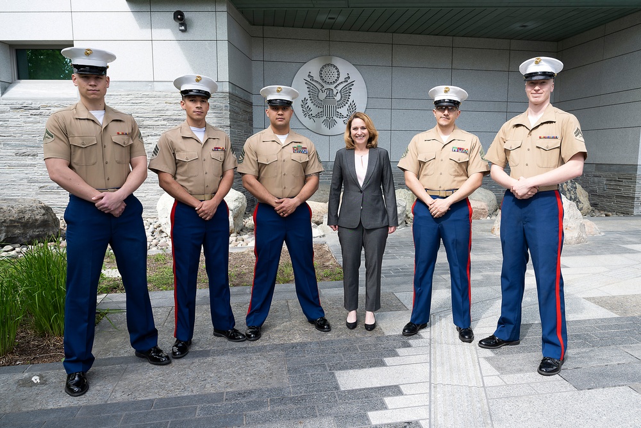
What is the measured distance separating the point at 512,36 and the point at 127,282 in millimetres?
12158

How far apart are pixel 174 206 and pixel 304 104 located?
8.32m

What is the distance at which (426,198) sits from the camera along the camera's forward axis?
11.7 ft

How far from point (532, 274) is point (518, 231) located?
255 cm

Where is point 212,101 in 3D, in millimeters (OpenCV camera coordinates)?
(-2246, -2332, 9164)

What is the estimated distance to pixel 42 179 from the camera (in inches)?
375

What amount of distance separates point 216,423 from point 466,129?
1143 centimetres

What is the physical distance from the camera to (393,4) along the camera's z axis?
9.41 m

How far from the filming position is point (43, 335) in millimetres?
3660

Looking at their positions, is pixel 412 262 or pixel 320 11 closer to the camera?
pixel 412 262

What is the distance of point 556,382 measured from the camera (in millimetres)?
2859

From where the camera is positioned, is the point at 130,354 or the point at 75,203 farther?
the point at 130,354

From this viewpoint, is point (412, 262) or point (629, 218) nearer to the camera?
point (412, 262)

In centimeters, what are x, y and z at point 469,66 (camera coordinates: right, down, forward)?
(408, -403, 1206)

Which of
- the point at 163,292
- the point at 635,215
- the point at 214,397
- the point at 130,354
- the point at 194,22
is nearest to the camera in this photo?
the point at 214,397

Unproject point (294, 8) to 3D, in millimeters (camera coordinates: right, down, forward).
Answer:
(-560, -4435, 9500)

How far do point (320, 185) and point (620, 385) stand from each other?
28.2 feet

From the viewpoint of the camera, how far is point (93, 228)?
2926 millimetres

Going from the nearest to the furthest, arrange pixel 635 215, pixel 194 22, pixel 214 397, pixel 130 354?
pixel 214 397 < pixel 130 354 < pixel 194 22 < pixel 635 215

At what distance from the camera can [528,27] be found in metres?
11.1

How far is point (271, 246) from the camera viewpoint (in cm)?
372

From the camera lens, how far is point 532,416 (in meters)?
2.49

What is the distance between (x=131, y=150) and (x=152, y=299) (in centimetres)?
210
